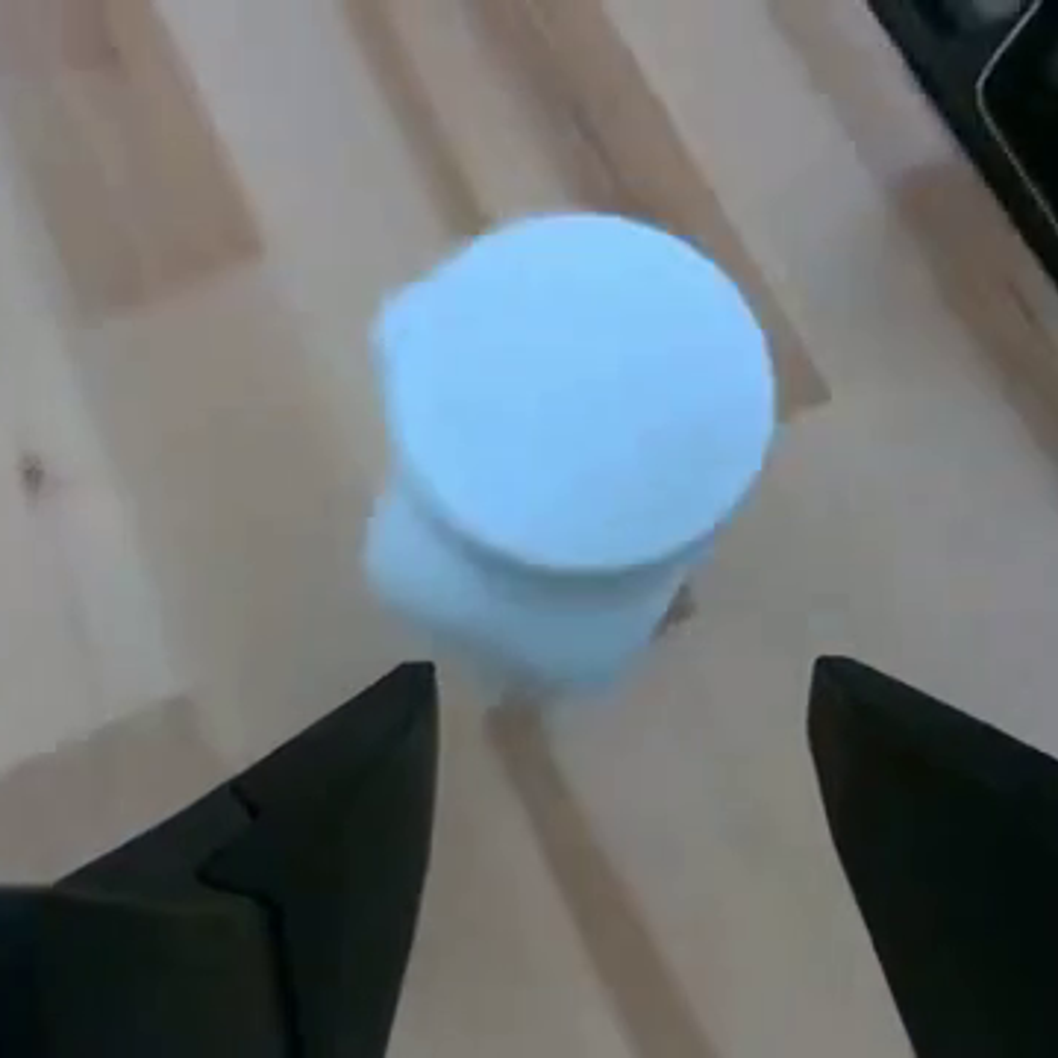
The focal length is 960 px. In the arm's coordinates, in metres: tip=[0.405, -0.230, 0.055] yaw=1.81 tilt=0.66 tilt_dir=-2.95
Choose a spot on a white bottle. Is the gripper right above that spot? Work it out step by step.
White bottle: pixel (574, 342)
Where the gripper would land: (584, 750)
Offset right in the picture ≈ -0.008 m
Offset up in the picture ≈ 0.032 m
Picture right, in the arm's axes = (cos(yaw), sin(yaw)) = (cos(1.81), sin(1.81)) = (-0.237, 0.972)
Picture up, in the arm's axes = (-sin(yaw), cos(yaw)) = (-0.972, -0.237)
Move = offset right × picture right + offset up × picture up = -0.008 × (-0.237, 0.972) + 0.032 × (-0.972, -0.237) = (-0.029, -0.015) m
New position = tip + move = (0.405, -0.230) + (-0.029, -0.015) = (0.376, -0.245) m
Length of the move = √((-0.029)² + (-0.015)²) = 0.033 m
Lined up (within 0.02 m)? 0.033 ≥ 0.02, so no
